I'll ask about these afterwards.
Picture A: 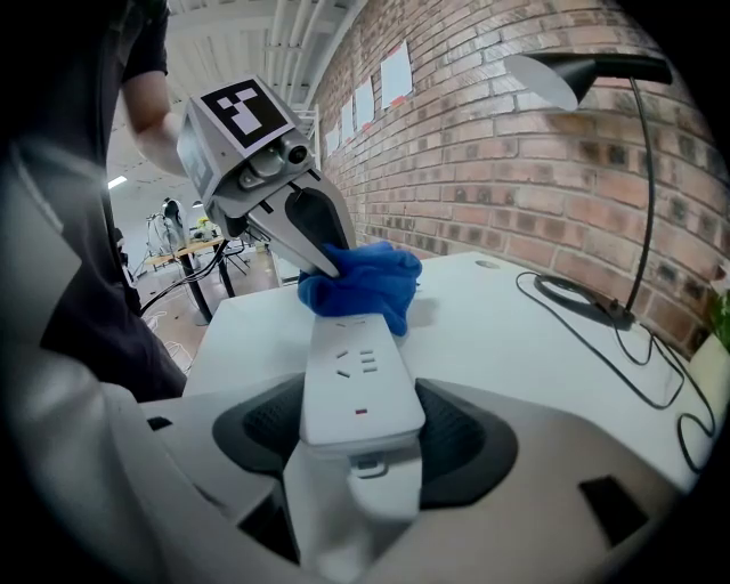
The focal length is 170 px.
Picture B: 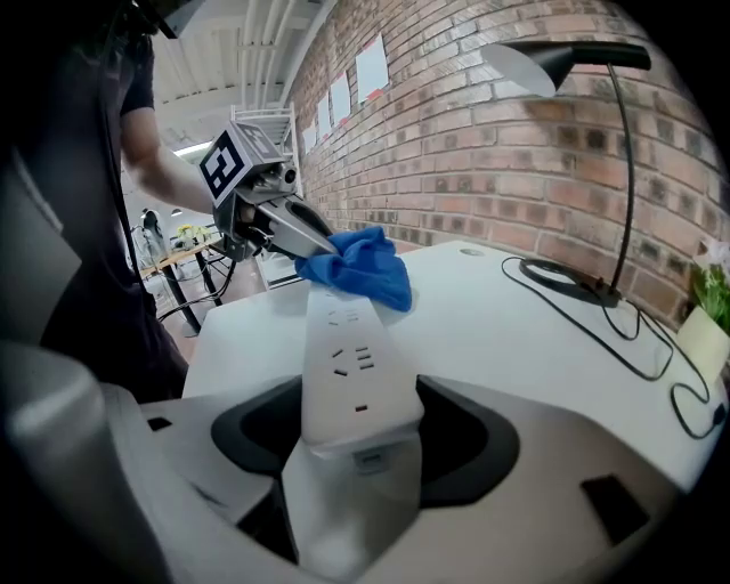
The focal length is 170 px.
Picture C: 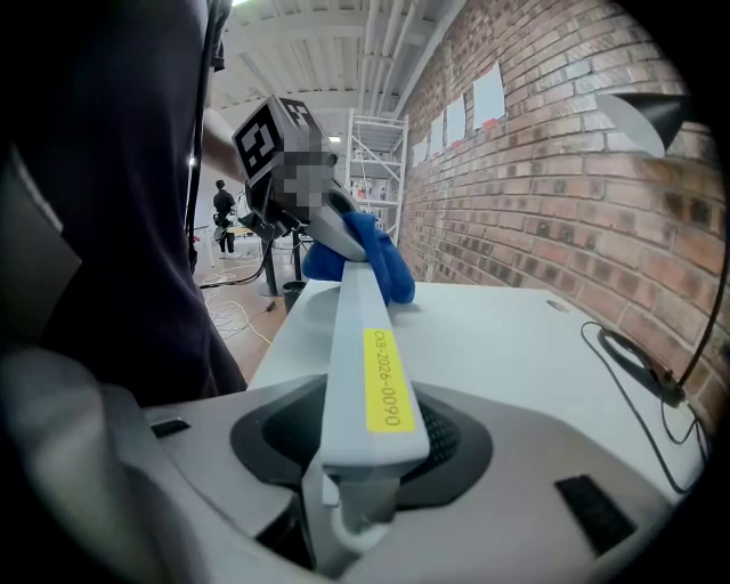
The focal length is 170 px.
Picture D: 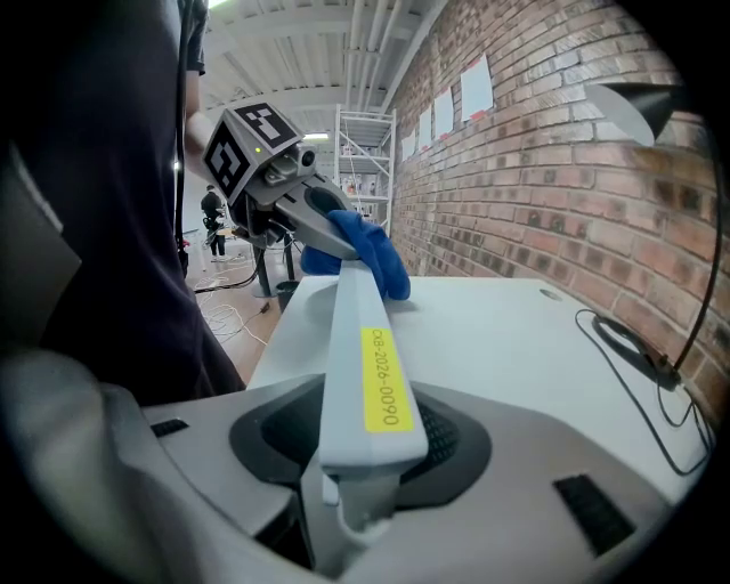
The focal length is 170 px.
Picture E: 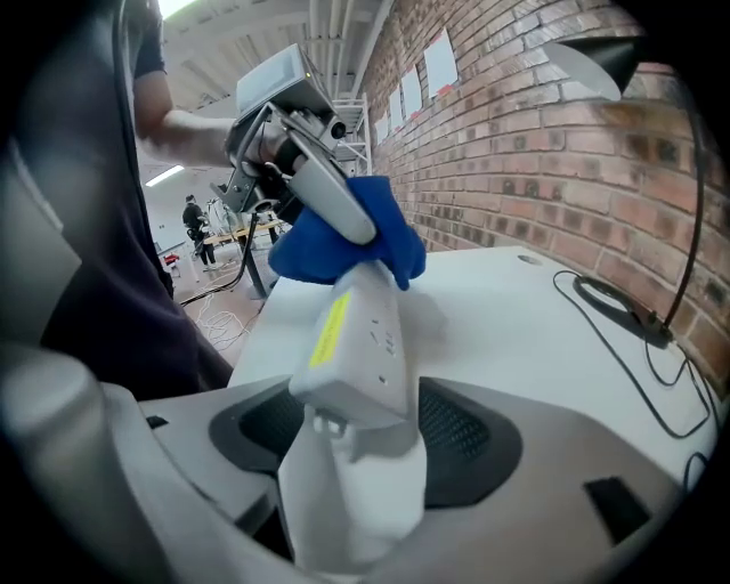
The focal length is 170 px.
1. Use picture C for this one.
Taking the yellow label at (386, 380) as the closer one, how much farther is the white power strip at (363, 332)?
Roughly 2.7 cm
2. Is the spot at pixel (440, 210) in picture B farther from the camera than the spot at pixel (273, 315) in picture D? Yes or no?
No
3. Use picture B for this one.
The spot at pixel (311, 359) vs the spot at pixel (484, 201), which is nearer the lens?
The spot at pixel (311, 359)
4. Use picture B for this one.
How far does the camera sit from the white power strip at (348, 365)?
Roughly 9.1 cm
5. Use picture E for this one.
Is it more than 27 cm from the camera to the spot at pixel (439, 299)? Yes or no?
No
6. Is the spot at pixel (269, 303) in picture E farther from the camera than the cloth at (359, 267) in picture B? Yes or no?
Yes
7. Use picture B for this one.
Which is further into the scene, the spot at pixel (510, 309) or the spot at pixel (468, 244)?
The spot at pixel (468, 244)
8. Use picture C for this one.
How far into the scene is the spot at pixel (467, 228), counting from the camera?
Roughly 71.7 cm
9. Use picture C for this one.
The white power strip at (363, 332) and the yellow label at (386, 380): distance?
Roughly 3.3 cm
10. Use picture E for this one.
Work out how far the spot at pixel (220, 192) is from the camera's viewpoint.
Roughly 12.5 cm
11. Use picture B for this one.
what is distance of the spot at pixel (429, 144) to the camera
Roughly 41.7 cm
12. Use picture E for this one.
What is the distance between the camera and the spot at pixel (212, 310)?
Roughly 157.3 cm
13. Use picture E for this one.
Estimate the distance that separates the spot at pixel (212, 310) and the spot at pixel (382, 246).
Roughly 226.5 cm
